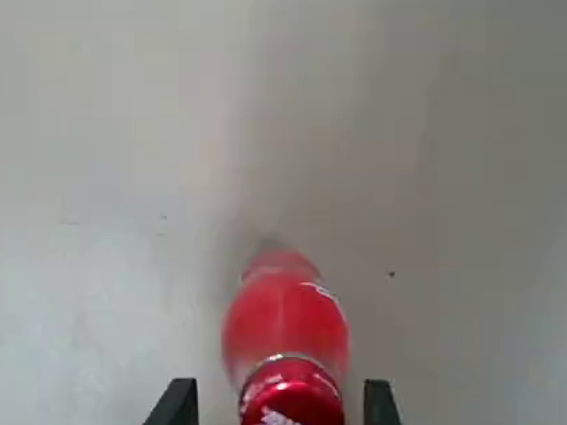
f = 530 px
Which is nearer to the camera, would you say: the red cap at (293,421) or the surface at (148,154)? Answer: The red cap at (293,421), by the look of it.
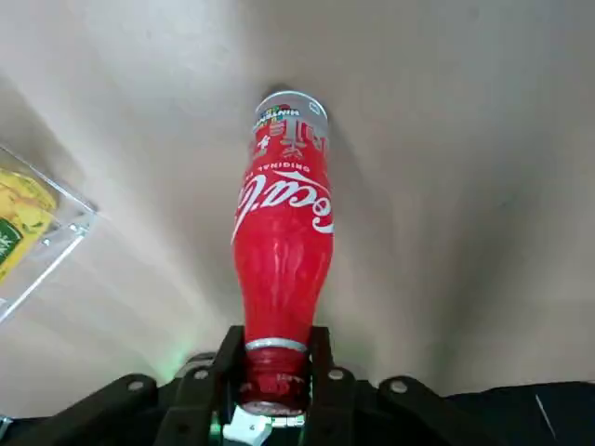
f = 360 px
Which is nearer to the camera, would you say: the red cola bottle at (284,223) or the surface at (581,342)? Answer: The red cola bottle at (284,223), by the look of it.
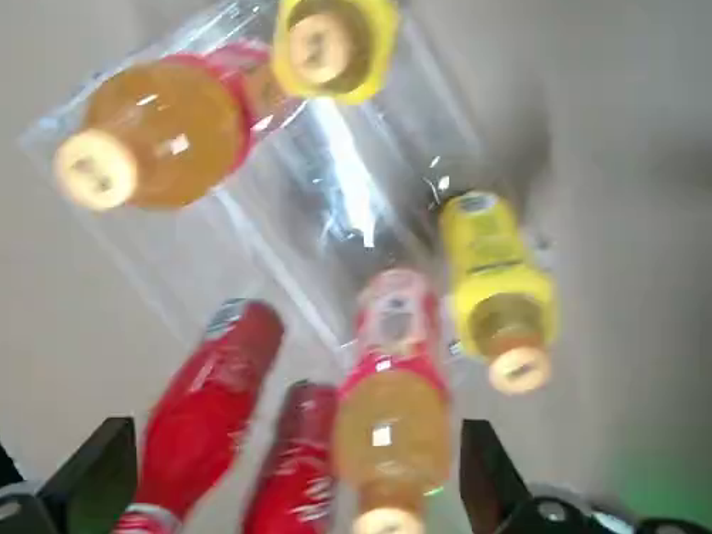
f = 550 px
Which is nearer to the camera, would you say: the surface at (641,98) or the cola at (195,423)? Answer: The cola at (195,423), by the look of it.
